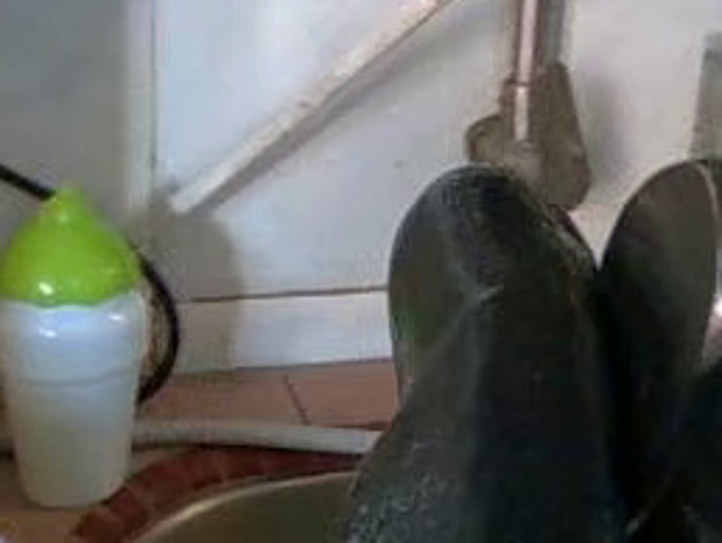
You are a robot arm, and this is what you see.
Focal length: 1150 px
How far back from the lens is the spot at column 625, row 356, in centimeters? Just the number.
7.6

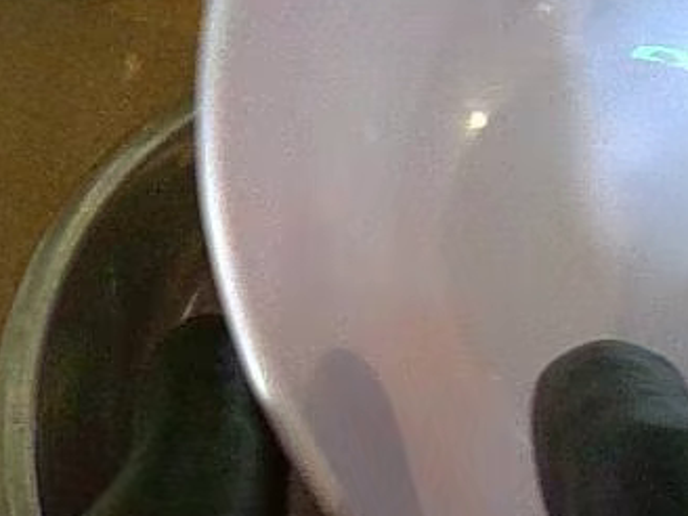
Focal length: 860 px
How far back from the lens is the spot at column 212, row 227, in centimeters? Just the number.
8.2

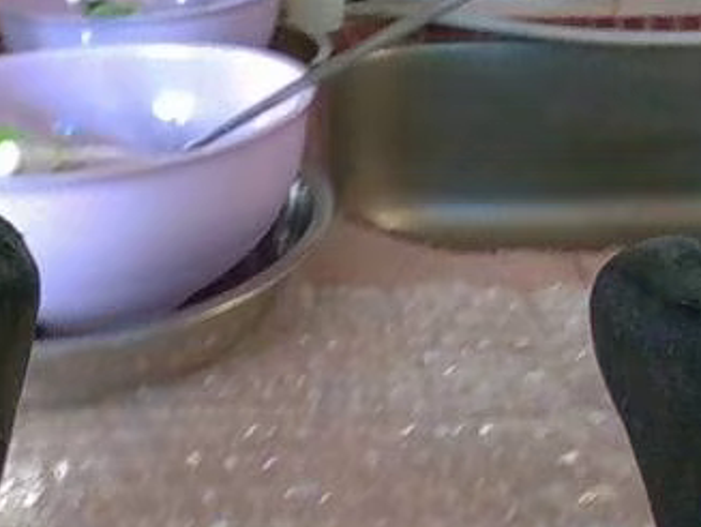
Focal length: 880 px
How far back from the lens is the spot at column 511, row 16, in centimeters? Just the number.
62.2

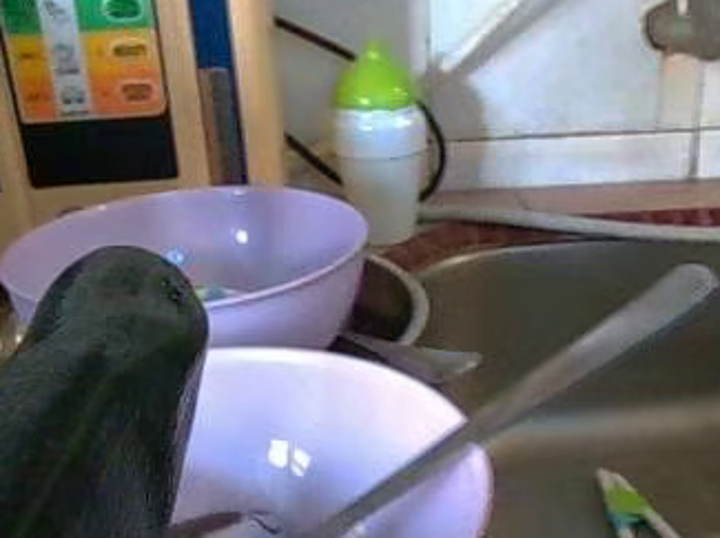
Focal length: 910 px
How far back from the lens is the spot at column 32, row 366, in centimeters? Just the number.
7.6

